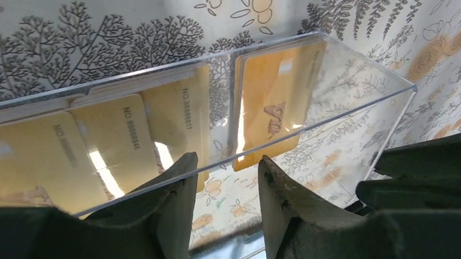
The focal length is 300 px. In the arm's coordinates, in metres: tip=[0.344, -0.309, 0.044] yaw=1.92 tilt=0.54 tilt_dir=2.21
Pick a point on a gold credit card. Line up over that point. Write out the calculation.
Gold credit card: pixel (276, 74)
Spot straight below the gripper: (208, 134)
Error right in the picture ~ 0.046 m
Error up in the picture ~ 0.024 m
Picture right, in the arm's axes = (cos(yaw), sin(yaw)) = (cos(1.92), sin(1.92)) = (-0.342, 0.940)
Picture up, in the arm's axes = (-sin(yaw), cos(yaw)) = (-0.940, -0.342)
Move = error right * picture right + error up * picture up = 0.046 * (-0.342, 0.940) + 0.024 * (-0.940, -0.342) = (-0.038, 0.035) m
Goal = tip + move = (0.344, -0.309) + (-0.038, 0.035) = (0.306, -0.274) m
Distance to move = sqrt((-0.038)**2 + 0.035**2) = 0.052 m
Lined up already (within 0.02 m)? 0.052 >= 0.02, so no
